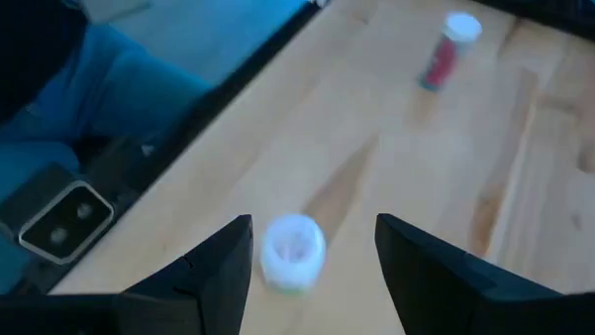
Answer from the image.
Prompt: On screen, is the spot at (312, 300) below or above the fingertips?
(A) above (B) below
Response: B

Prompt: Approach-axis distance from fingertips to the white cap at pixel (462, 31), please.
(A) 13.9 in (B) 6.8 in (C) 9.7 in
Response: B

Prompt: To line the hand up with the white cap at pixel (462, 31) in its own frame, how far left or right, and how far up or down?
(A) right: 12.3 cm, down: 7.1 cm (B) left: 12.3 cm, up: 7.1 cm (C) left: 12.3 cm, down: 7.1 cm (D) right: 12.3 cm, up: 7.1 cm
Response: D

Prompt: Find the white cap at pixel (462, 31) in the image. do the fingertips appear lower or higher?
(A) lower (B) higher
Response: A

